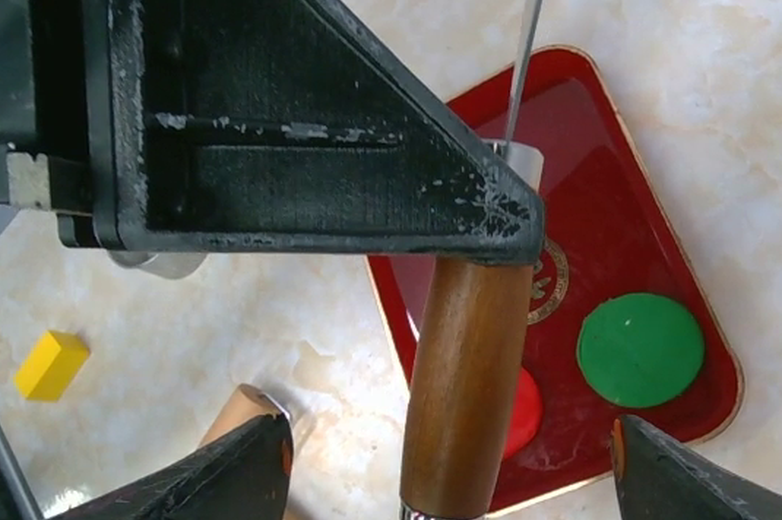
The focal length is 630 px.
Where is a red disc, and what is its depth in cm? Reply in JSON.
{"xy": [529, 408], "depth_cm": 34.1}
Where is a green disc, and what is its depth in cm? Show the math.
Pixel: (642, 339)
Edge pixels: (576, 350), (703, 350)
Apparent span = 703 - 576 = 127 px
Physical span ≈ 6.4 cm
Distance = focal length · physical span / apparent span = 630 · 6.4 / 127 = 31.7 cm
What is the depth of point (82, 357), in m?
0.48
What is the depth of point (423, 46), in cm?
42.3
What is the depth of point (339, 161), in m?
0.12
